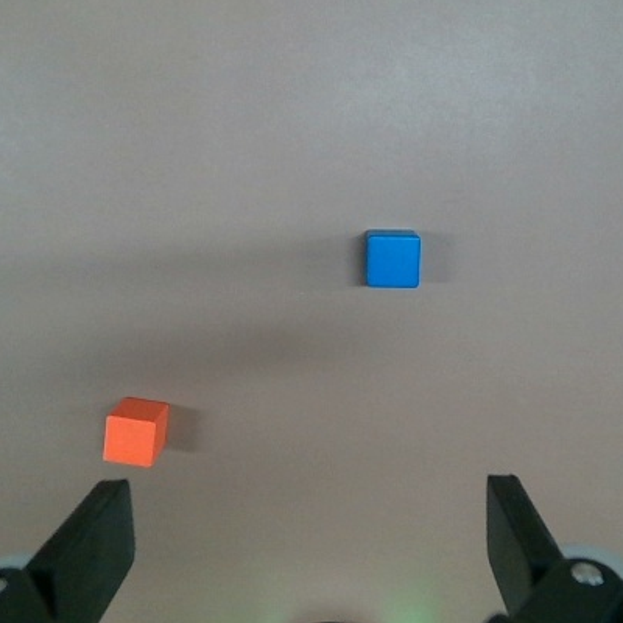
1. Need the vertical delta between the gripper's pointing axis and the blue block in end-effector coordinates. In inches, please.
Up: 1.0 inches
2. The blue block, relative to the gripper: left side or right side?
Right
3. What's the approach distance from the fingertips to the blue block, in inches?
16.0 inches
